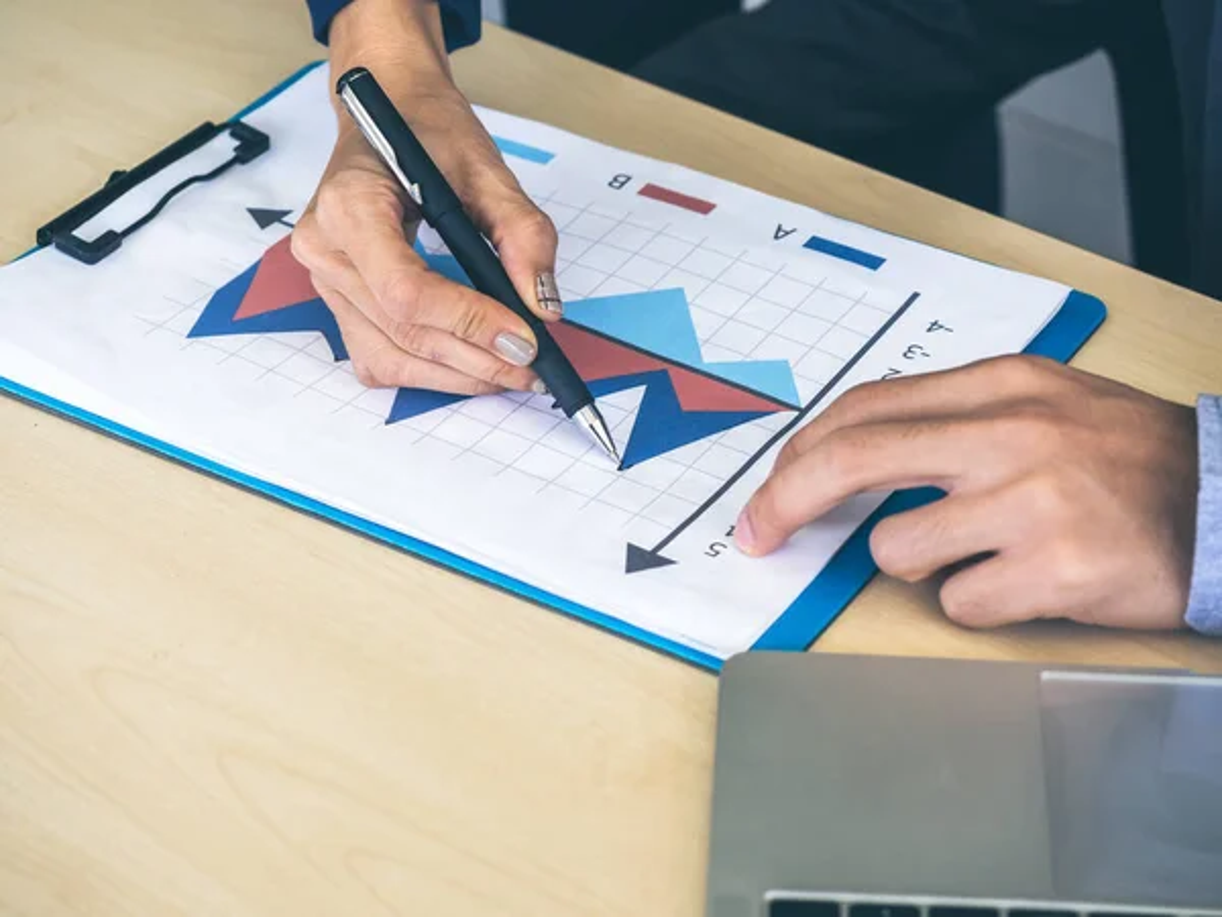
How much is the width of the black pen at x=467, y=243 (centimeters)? About 1.0 cm.
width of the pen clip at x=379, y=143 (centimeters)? About 0.4 cm.
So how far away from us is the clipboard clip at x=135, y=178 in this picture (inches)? About 29.0 in.
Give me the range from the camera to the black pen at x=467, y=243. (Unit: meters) About 0.652 m.
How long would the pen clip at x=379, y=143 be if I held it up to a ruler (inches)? About 1.6 in.
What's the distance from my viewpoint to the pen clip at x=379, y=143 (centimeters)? About 66.0 cm.
